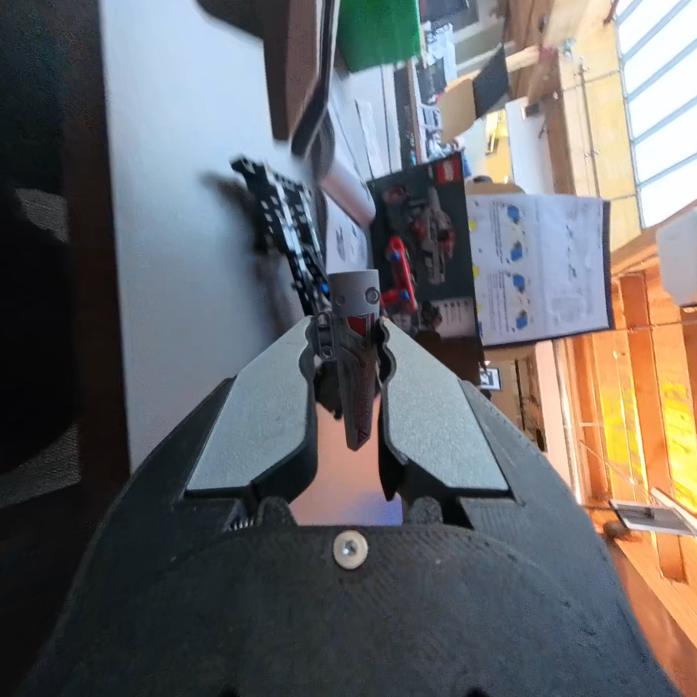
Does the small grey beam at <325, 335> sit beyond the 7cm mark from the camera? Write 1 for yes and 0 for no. 1
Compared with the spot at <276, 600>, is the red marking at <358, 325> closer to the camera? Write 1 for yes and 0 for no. 0
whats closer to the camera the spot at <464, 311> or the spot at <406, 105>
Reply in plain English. Closer: the spot at <464, 311>
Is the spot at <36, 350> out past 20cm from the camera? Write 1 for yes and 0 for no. 0
